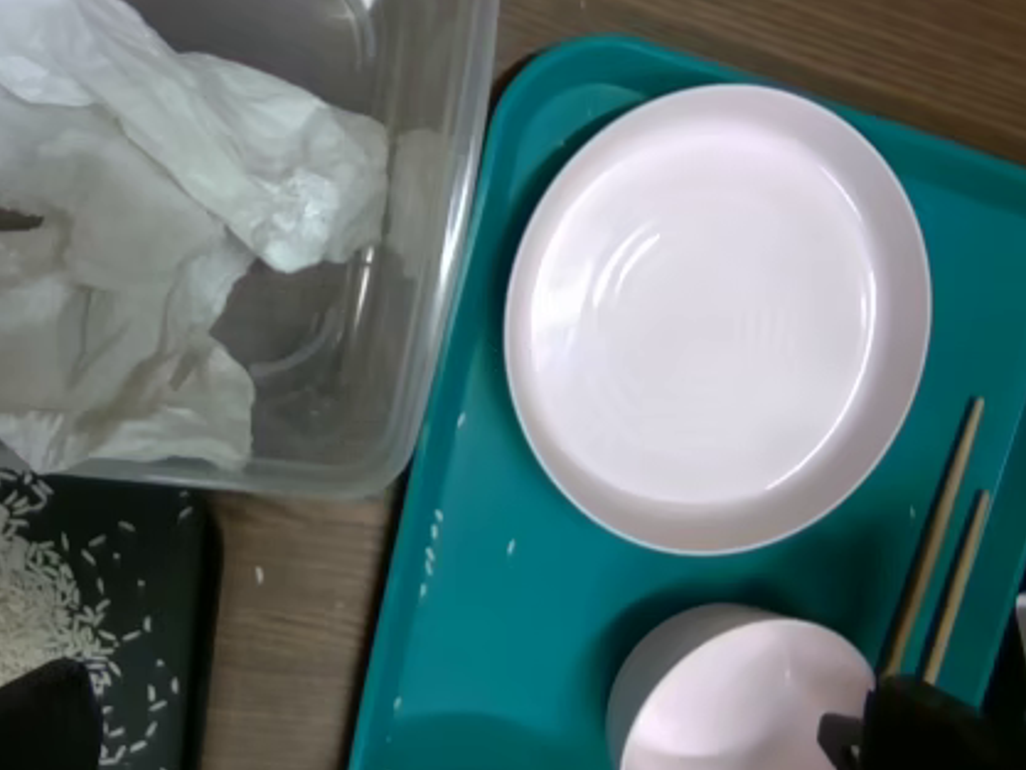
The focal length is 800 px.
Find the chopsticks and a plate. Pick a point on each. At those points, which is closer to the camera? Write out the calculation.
Chopsticks: pixel (938, 544), depth ~ 37.7 cm
Plate: pixel (717, 311), depth ~ 33.2 cm
Comparison: 33.2 < 37.7
Answer: plate
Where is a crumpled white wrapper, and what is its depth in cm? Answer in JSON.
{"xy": [116, 249], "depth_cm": 23.0}
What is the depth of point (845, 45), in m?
0.33
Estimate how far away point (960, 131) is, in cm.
34.9
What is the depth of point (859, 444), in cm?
34.7
